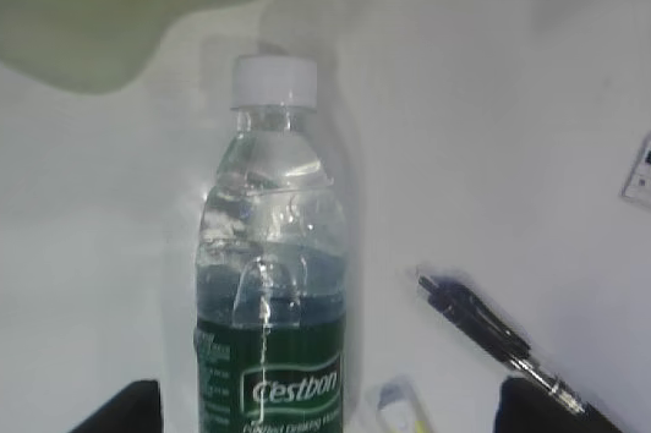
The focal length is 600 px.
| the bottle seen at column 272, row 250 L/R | left |
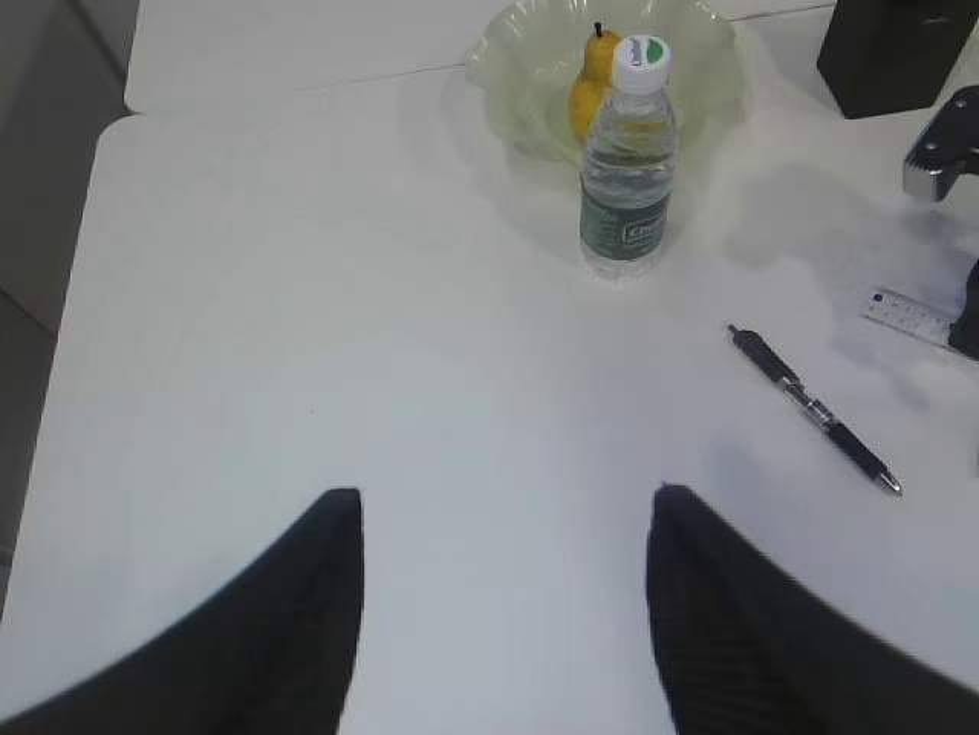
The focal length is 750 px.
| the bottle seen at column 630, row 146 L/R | right |
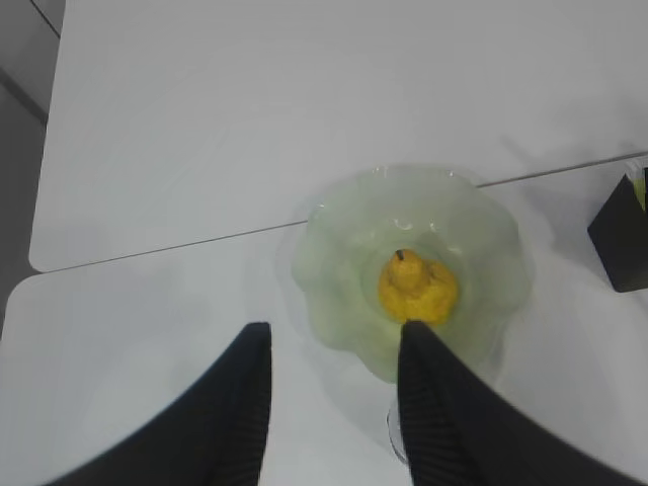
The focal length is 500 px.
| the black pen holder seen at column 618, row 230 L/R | right |
